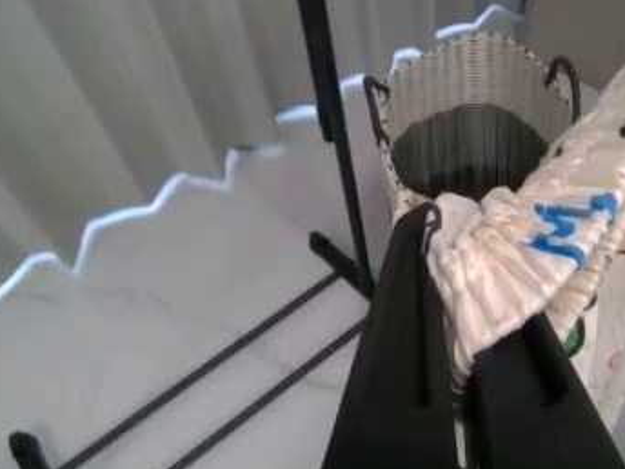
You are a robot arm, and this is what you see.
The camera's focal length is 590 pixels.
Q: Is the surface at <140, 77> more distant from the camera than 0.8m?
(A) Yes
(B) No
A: A
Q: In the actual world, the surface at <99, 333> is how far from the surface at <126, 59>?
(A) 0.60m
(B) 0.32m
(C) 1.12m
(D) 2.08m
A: A
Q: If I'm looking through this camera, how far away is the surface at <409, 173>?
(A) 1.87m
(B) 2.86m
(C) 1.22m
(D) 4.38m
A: C
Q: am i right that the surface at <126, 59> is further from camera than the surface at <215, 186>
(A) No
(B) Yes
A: A
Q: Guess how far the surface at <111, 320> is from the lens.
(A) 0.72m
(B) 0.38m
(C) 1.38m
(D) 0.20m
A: C
